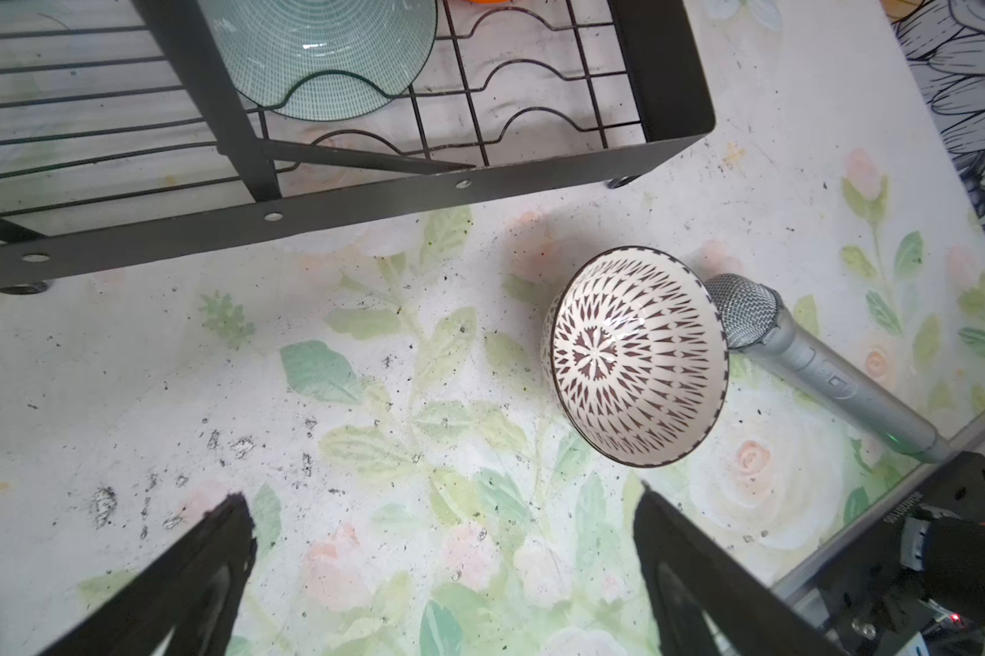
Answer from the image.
**Question:** Which side of the image, right or left, is farther from the blue geometric bowl @ (318, 28)?
**Answer:** right

**Question:** Once the photo is flipped top to bottom, which side of the frame holds the blue geometric bowl @ (318, 28), right or left?
**Answer:** left

